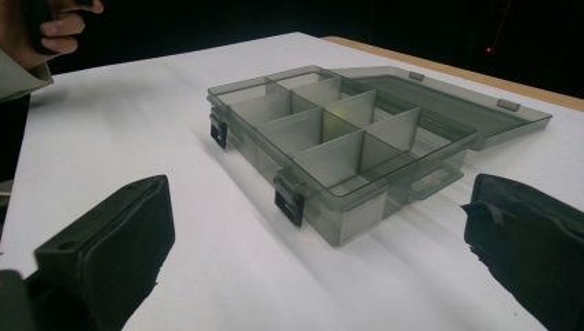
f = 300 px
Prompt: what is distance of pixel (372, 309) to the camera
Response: 15 centimetres

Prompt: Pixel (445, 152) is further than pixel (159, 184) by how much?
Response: 11 centimetres

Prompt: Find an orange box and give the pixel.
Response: not in frame

